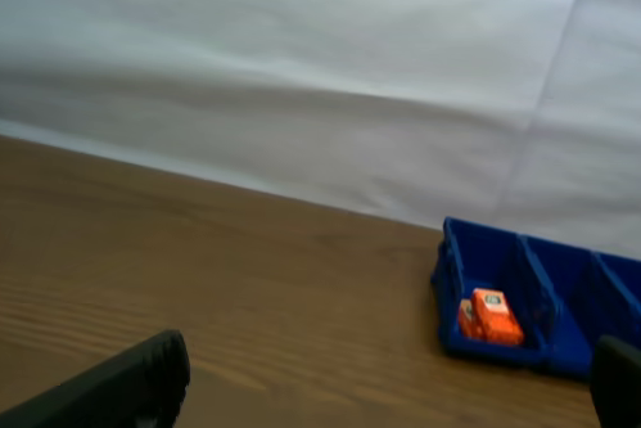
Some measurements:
**Give me the range from the camera to the orange box at 493,314. Give it in mm. Answer in JSON.**
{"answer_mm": 415}

**What's the biggest dimension of the orange box at 493,314, in mm? Answer in JSON.**
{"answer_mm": 61}

